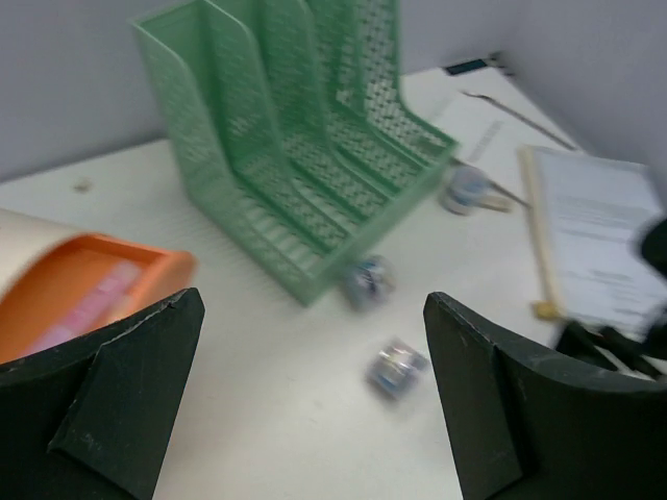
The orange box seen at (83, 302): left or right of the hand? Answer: Left!
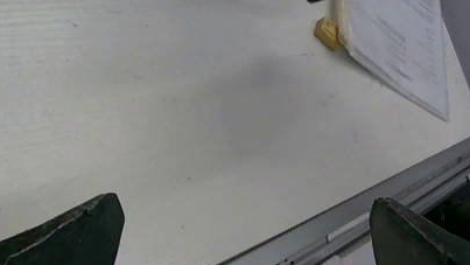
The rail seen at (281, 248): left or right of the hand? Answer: Right!
